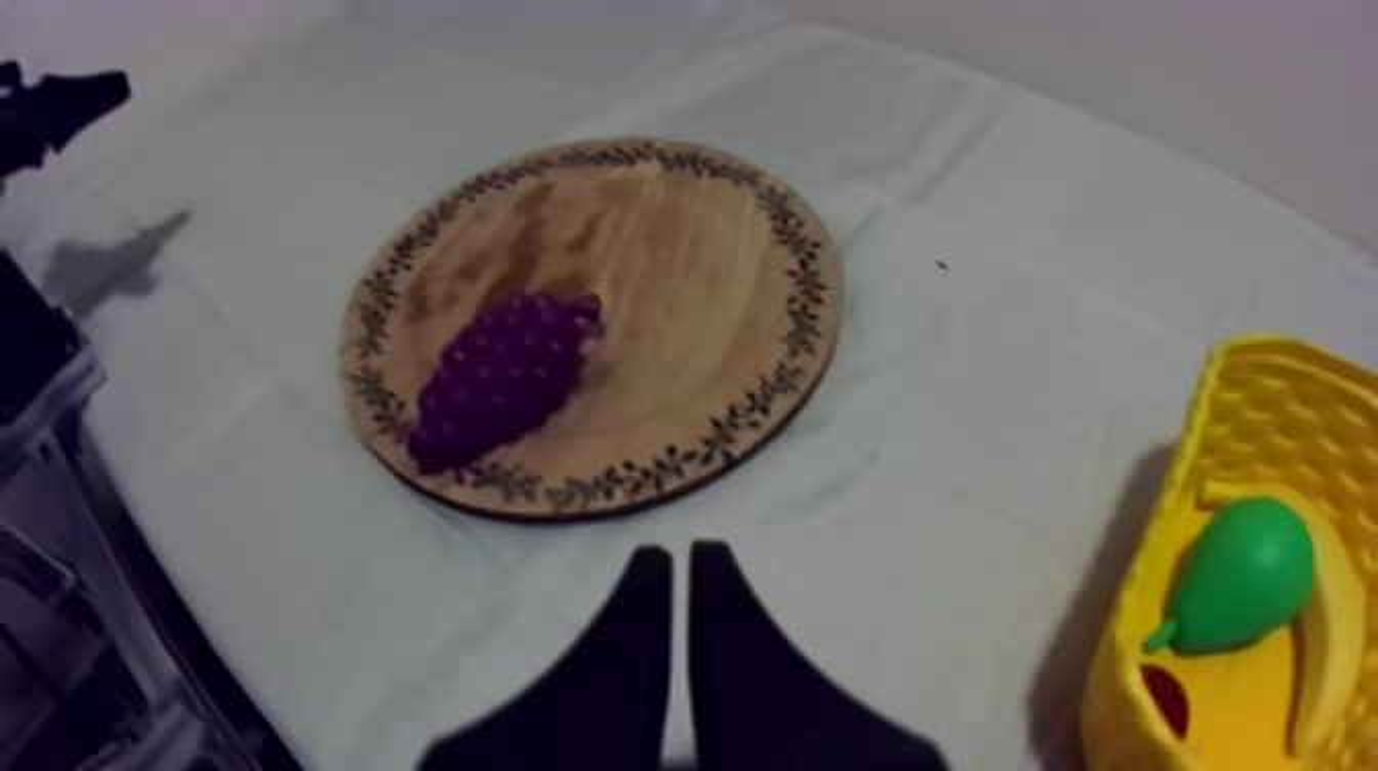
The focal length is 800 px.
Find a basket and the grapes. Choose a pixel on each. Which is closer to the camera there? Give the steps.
Basket: pixel (1231, 380), depth ≈ 31.1 cm
Grapes: pixel (497, 374), depth ≈ 38.3 cm
Compare the depths: 31.1 < 38.3
Answer: basket
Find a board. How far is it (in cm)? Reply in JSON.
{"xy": [657, 247], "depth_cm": 49.6}
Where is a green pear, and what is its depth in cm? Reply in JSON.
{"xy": [1237, 577], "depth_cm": 29.2}
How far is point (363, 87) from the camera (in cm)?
67.4
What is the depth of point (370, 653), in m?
0.342
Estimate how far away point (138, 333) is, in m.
0.490
